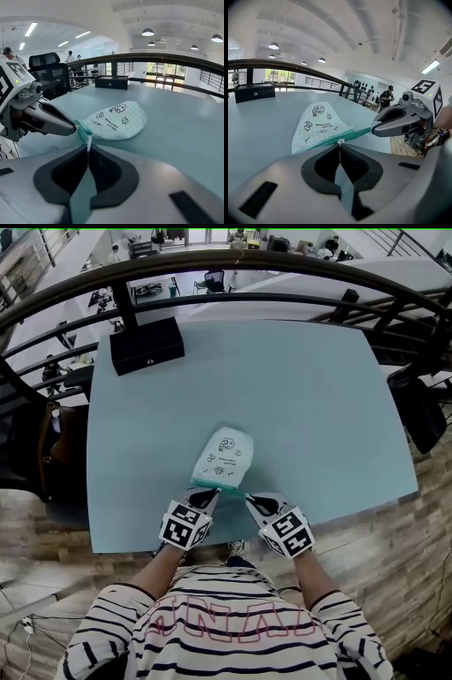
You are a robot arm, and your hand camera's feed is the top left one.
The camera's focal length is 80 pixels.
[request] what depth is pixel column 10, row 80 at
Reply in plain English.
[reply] Estimated at 65 mm.
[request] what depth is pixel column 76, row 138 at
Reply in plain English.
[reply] Estimated at 223 mm.
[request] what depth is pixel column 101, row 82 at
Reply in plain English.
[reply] Estimated at 618 mm.
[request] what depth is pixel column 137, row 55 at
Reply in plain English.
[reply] Estimated at 653 mm.
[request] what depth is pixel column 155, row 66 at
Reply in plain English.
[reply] Estimated at 4946 mm.
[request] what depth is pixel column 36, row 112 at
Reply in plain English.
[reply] Estimated at 110 mm.
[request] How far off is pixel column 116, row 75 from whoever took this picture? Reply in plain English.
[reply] 862 mm, roughly.
